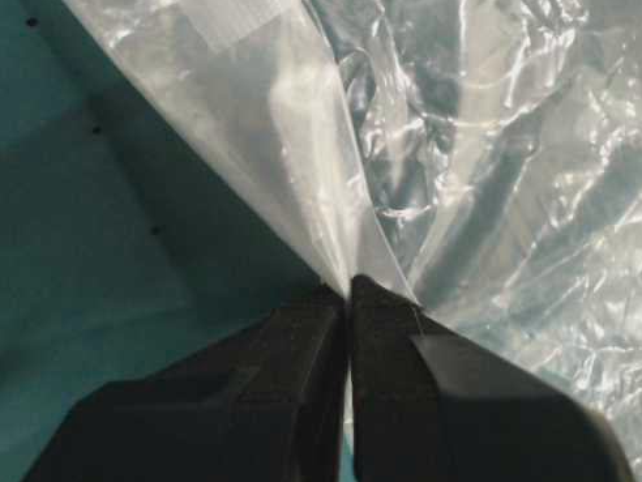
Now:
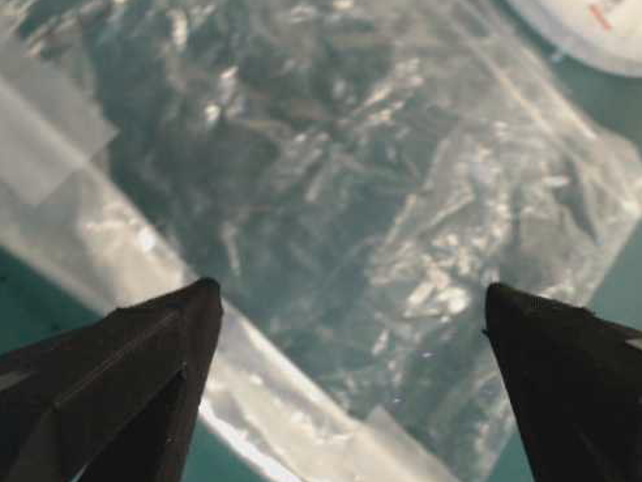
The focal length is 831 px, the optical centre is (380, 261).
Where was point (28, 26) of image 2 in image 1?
out of view
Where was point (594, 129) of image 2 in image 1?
out of view
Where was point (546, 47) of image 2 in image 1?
out of view
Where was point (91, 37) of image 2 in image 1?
out of view
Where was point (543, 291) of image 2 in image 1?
out of view
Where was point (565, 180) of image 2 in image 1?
out of view
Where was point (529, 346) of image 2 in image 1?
on the gripper
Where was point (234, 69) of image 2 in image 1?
out of view
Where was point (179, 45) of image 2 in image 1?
out of view
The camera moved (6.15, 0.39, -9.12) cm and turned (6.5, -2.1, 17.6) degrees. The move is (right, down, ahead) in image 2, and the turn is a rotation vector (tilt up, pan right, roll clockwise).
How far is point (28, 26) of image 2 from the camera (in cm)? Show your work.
Match in image 1: out of view, so can't triangulate
Depth by eye ≈ 24.7 cm
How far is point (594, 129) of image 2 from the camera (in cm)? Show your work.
Match in image 1: out of view, so can't triangulate
Depth by eye ≈ 35.6 cm
